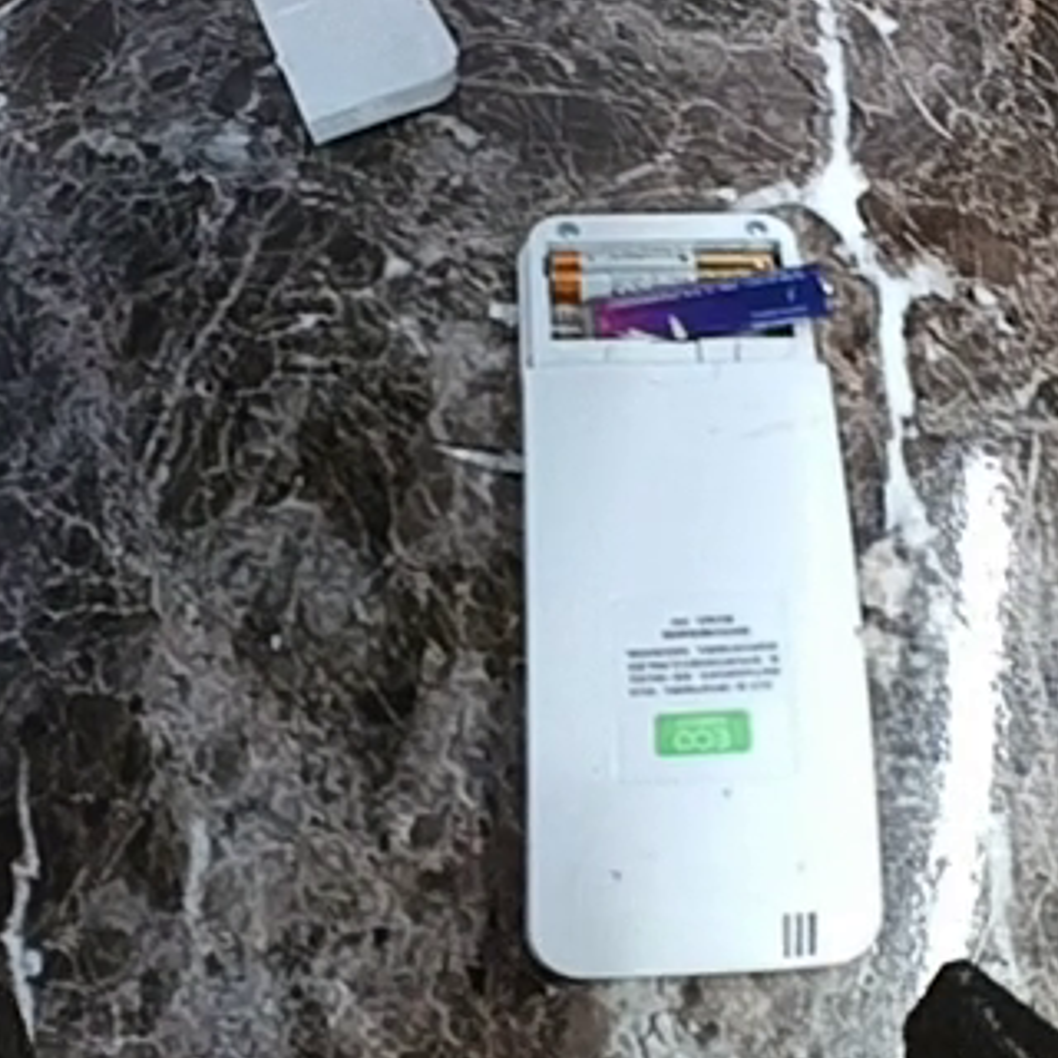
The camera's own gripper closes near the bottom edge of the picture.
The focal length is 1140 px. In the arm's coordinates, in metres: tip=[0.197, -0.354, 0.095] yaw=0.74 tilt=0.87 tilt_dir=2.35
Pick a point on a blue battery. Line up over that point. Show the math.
Blue battery: pixel (729, 309)
Where the gripper would land: (500, 1006)
Error right in the picture ≈ 0.044 m
Error up in the picture ≈ 0.116 m
Picture right, in the arm's axes = (cos(yaw), sin(yaw)) = (cos(0.74), sin(0.74)) = (0.738, 0.674)
Picture up, in the arm's axes = (-sin(yaw), cos(yaw)) = (-0.674, 0.738)
Move = error right * picture right + error up * picture up = 0.044 * (0.738, 0.674) + 0.116 * (-0.674, 0.738) = (-0.046, 0.115) m
New position = tip + move = (0.197, -0.354) + (-0.046, 0.115) = (0.151, -0.239) m
Length of the move = sqrt((-0.046)^2 + 0.115^2) = 0.124 m
Lined up to begin with (within 0.02 m)? 0.124 >= 0.02, so no
